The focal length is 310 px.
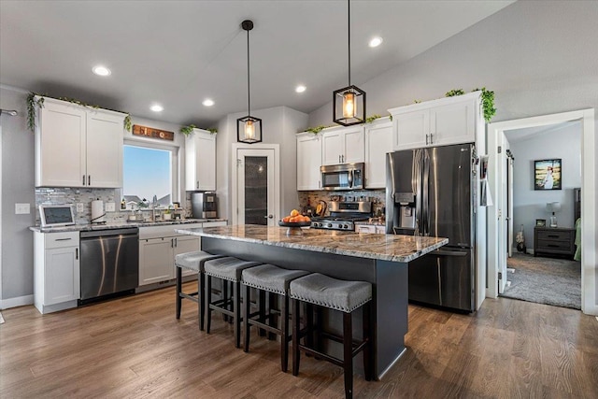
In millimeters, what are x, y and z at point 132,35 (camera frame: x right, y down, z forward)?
(-1682, -1658, 3102)

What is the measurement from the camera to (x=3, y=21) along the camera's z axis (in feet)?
8.91

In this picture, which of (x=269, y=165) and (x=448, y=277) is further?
(x=269, y=165)

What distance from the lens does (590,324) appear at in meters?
3.10

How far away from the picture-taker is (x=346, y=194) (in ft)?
17.4

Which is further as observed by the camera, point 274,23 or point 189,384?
point 274,23

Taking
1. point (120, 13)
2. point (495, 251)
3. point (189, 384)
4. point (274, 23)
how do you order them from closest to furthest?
point (189, 384)
point (120, 13)
point (274, 23)
point (495, 251)

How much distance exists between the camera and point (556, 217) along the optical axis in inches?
259

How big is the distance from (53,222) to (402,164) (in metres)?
4.28

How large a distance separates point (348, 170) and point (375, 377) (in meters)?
3.22

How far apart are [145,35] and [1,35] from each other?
1.24 metres

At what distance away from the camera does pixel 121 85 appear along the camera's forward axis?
394 cm

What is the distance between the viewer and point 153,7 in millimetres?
2826

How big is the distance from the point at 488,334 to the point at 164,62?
448 cm

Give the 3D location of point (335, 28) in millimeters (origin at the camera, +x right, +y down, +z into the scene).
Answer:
(434, -2010, 3615)

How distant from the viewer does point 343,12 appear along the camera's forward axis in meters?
3.38

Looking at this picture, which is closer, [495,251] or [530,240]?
[495,251]

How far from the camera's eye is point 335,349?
2.37 m

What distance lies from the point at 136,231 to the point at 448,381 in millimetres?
3837

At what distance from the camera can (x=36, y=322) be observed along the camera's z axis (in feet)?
10.5

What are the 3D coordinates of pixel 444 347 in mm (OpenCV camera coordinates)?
(1249, 1269, 2645)

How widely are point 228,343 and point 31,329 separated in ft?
6.70

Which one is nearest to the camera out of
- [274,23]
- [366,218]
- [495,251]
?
[274,23]
